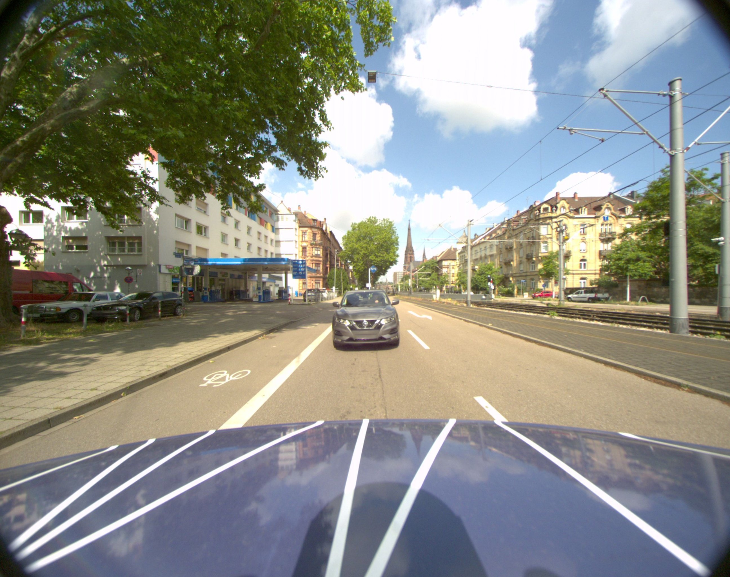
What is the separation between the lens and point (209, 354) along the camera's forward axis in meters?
6.74

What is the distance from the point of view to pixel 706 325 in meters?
10.3

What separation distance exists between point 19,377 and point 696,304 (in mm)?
40983

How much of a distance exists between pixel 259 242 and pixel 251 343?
42580 mm

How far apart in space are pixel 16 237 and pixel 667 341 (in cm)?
2227

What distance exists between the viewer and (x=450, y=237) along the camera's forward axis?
64.5ft

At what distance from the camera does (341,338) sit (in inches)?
246

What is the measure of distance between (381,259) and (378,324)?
2182 inches

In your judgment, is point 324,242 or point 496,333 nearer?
point 496,333

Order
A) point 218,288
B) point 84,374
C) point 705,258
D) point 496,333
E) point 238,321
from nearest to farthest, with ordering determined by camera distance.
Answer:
point 84,374
point 496,333
point 238,321
point 705,258
point 218,288

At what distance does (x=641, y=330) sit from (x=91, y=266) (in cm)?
3867

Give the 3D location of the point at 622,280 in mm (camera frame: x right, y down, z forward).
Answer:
(29715, -1270, 29764)

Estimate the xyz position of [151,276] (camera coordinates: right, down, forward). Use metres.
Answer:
(-20.25, -1.40, 24.09)

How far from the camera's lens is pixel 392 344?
6.68 metres

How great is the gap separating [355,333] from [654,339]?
8.68m

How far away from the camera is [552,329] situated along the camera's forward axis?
30.4 feet

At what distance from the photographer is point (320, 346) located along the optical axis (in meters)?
7.92

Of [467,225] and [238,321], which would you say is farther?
[467,225]

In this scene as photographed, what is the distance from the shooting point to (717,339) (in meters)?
7.59

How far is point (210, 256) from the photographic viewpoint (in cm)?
3200

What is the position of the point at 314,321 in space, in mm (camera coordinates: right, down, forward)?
(-2959, 1696, 14606)

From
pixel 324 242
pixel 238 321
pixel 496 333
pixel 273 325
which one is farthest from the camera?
pixel 324 242

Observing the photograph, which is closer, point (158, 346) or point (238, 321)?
point (158, 346)
